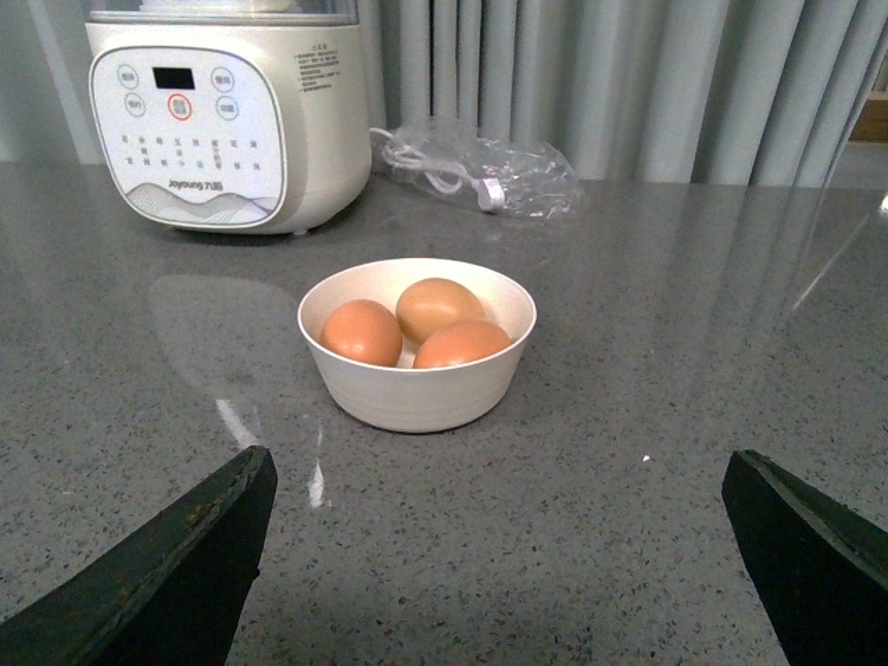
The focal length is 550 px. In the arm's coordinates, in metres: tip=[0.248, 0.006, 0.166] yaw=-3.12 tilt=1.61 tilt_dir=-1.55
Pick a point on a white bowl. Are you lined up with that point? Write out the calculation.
White bowl: pixel (415, 390)
Going straight down, the gripper lands: below the image
Gap right in the image ≈ -0.022 m
Gap up in the image ≈ 0.122 m
Image right, in the arm's axes = (cos(yaw), sin(yaw)) = (cos(-3.12), sin(-3.12)) = (-1.000, -0.022)
Image up, in the arm's axes = (-sin(yaw), cos(yaw)) = (0.022, -1.000)
Move = gap right * image right + gap up * image up = -0.022 * (-1.000, -0.022) + 0.122 * (0.022, -1.000) = (0.025, -0.122) m
New position = tip + move = (0.248, 0.006) + (0.025, -0.122) = (0.273, -0.116) m
Length of the move = sqrt(0.025^2 + (-0.122)^2) = 0.125 m
Lined up (within 0.02 m)? 0.125 >= 0.02, so no
